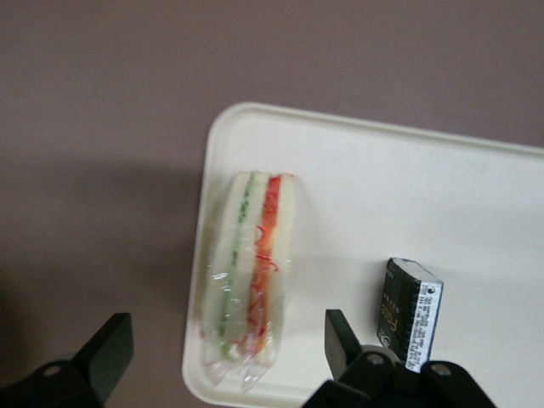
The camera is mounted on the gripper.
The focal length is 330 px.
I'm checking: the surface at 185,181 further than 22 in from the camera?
no
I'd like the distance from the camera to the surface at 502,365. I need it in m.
0.300 m
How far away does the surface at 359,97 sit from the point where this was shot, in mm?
269 mm
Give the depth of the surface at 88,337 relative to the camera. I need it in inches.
11.7 in
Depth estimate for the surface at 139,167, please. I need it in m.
0.277 m
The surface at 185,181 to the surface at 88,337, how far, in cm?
17.0 cm
